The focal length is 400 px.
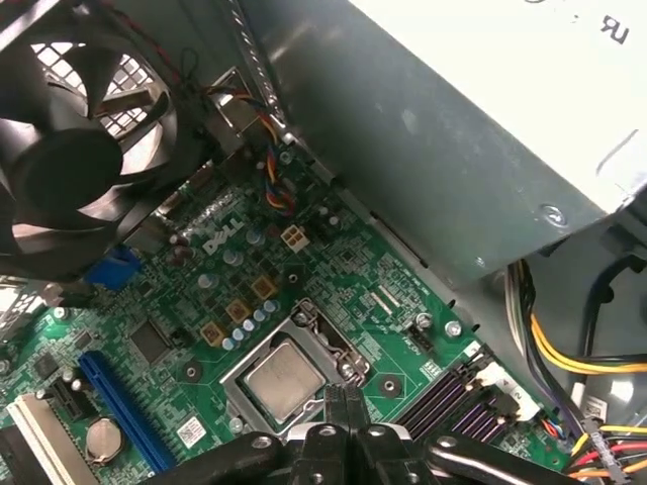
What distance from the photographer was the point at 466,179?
4.09 inches

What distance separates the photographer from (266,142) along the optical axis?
22.6 cm

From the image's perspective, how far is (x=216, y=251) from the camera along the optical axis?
22.5 cm

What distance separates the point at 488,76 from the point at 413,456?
8.7 centimetres

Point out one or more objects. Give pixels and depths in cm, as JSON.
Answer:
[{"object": "round black cooling fan", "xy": [71, 151], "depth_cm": 12.9}, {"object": "green printed motherboard", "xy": [206, 303], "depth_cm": 22.0}, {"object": "cpu", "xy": [287, 384], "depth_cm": 20.2}]

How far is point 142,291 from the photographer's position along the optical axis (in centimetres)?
22.6

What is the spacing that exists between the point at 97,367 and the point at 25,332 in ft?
0.194

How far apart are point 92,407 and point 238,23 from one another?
205mm

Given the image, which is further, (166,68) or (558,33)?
(166,68)

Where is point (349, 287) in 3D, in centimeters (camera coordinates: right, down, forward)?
(1.5, 2.0, 21.3)

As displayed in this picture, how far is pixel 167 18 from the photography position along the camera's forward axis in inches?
6.02

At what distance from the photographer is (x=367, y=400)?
0.662 ft

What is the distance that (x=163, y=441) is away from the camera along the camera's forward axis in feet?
0.687

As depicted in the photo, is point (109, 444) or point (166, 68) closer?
point (166, 68)

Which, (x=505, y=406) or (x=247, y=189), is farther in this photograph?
(x=247, y=189)

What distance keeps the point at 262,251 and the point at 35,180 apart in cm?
11.4

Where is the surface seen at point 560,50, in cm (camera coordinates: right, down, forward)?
(4.6, -3.9, 7.6)

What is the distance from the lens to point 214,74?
19.3cm
